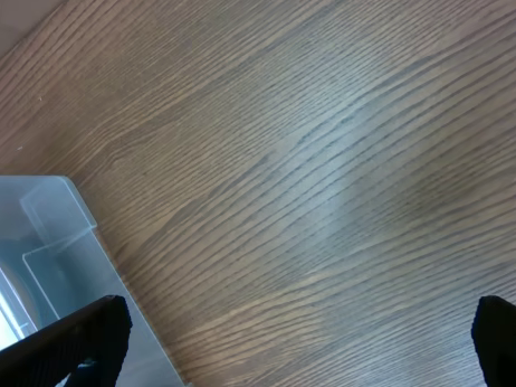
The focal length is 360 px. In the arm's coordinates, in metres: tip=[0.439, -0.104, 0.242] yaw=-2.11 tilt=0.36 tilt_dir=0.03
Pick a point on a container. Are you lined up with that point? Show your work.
Container: at (17, 219)
Spot straight below the gripper: (351, 190)
Error right in the picture ≈ -0.308 m
Error up in the picture ≈ -0.031 m
Picture right, in the arm's axes = (cos(yaw), sin(yaw)) = (cos(-2.11), sin(-2.11)) = (-0.513, -0.858)
Picture up, in the arm's axes = (-sin(yaw), cos(yaw)) = (0.858, -0.513)
Move = error right · picture right + error up · picture up = -0.308 · (-0.513, -0.858) + (-0.031) · (0.858, -0.513) = (0.131, 0.280) m
Goal = tip + move = (0.439, -0.104) + (0.131, 0.280) = (0.570, 0.176) m
Distance to move = √(0.131² + 0.280²) = 0.309 m
Lined up (within 0.02 m)? 0.309 ≥ 0.02, so no
